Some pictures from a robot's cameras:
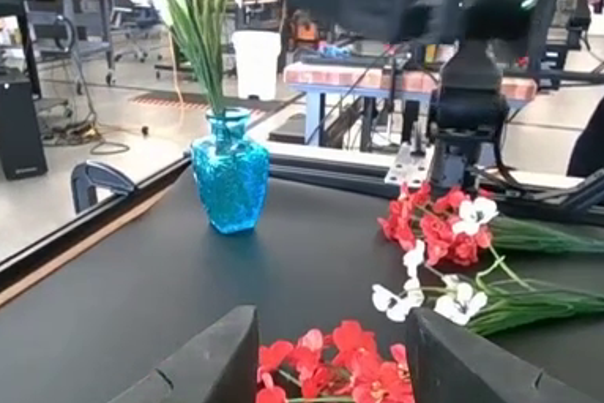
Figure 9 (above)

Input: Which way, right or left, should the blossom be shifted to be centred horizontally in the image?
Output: left
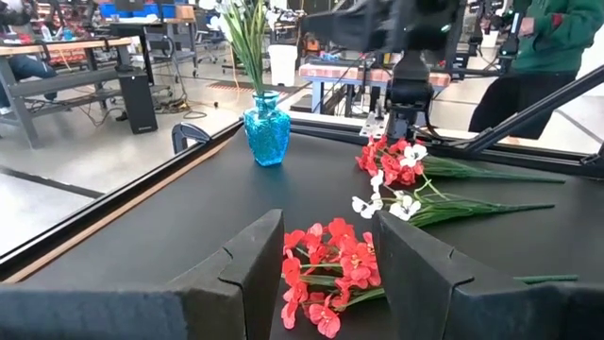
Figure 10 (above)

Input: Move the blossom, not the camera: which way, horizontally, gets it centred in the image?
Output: left
